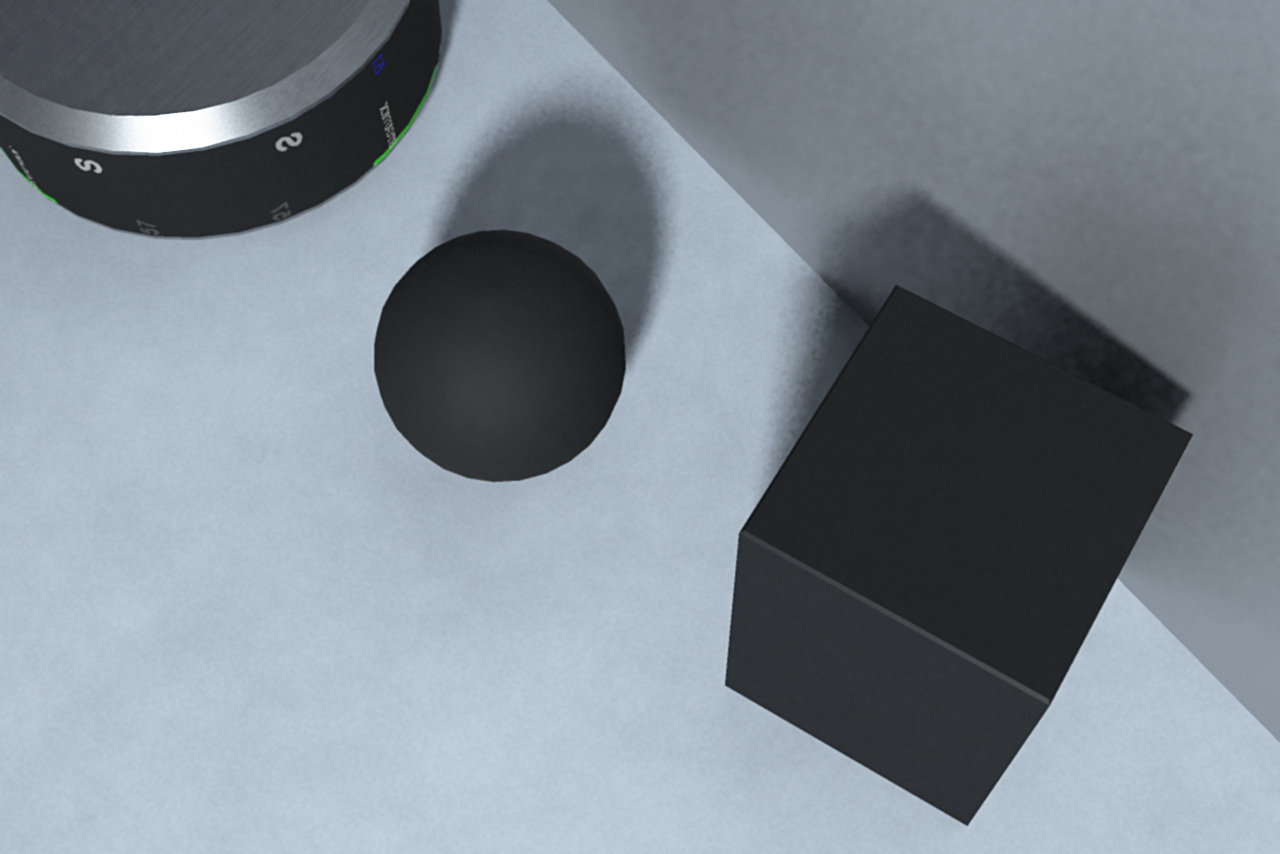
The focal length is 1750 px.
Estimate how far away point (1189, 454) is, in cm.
23.9
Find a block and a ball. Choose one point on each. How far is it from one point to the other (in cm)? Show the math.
Block: at (940, 550), depth ≈ 21.4 cm
Ball: at (499, 355), depth ≈ 25.7 cm
Difference across the image ≈ 6.3 cm
Depth difference = 25.7 - 21.4 = 4.3 cm
Straight-line distance = √(difference across the image² + depth difference²) = √(6.3² + 4.3²) = 7.6 cm
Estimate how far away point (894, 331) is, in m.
0.23
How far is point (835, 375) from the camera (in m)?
0.30
